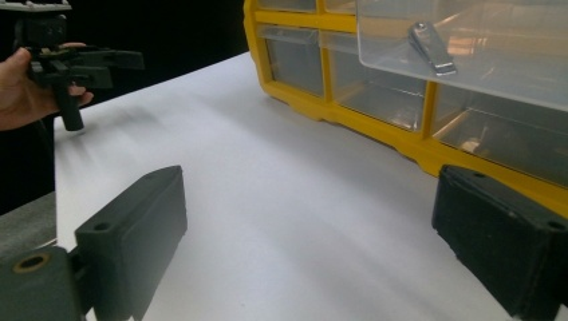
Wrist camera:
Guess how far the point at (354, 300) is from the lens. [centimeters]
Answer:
Roughly 17.6 cm.
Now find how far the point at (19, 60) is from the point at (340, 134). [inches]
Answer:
Roughly 14.9 in in a straight line.
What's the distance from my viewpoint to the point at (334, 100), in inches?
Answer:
Approximately 13.1 in.
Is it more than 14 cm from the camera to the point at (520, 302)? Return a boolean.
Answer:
false
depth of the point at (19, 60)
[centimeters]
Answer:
Approximately 33.3 cm.
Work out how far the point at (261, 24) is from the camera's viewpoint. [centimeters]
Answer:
36.9 cm from the camera.
